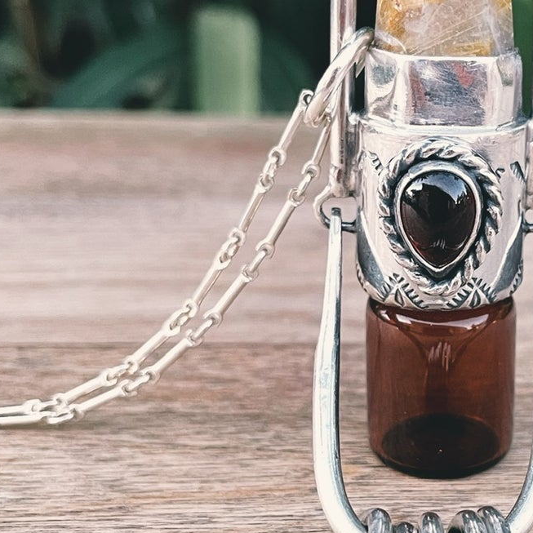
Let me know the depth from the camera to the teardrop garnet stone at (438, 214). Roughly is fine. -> approximately 194 millimetres
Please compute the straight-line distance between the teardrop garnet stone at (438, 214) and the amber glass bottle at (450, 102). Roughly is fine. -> approximately 12 millimetres
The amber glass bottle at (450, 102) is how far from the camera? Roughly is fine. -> approximately 194 millimetres
